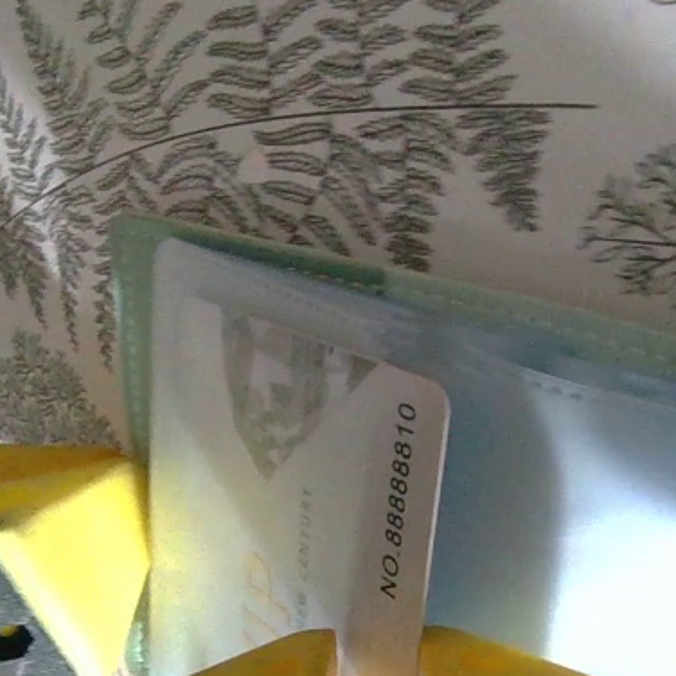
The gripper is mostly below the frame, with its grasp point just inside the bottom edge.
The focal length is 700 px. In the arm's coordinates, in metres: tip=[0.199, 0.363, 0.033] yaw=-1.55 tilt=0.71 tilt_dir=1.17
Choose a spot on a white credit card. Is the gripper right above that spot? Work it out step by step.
White credit card: pixel (389, 506)
Where the gripper would land: (378, 661)
Offset right in the picture ≈ 0.002 m
Offset up in the picture ≈ 0.023 m
Picture right, in the arm's axes = (cos(yaw), sin(yaw)) = (cos(-1.55), sin(-1.55)) = (0.021, -1.000)
Picture up, in the arm's axes = (-sin(yaw), cos(yaw)) = (1.000, 0.021)
Move = offset right * picture right + offset up * picture up = 0.002 * (0.021, -1.000) + 0.023 * (1.000, 0.021) = (0.023, -0.002) m
Target = tip + move = (0.199, 0.363) + (0.023, -0.002) = (0.222, 0.361) m
Length of the move = sqrt(0.023^2 + (-0.002)^2) = 0.023 m
Lined up (within 0.02 m)? 0.023 >= 0.02, so no
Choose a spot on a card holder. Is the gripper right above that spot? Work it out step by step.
Card holder: pixel (257, 266)
Where the gripper would land: (378, 661)
Offset right in the picture ≈ -0.033 m
Offset up in the picture ≈ 0.053 m
Picture right, in the arm's axes = (cos(yaw), sin(yaw)) = (cos(-1.55), sin(-1.55)) = (0.021, -1.000)
Picture up, in the arm's axes = (-sin(yaw), cos(yaw)) = (1.000, 0.021)
Move = offset right * picture right + offset up * picture up = -0.033 * (0.021, -1.000) + 0.053 * (1.000, 0.021) = (0.052, 0.034) m
Target = tip + move = (0.199, 0.363) + (0.052, 0.034) = (0.251, 0.397) m
Length of the move = sqrt(0.052^2 + 0.034^2) = 0.062 m
Lined up (within 0.02 m)? 0.062 >= 0.02, so no
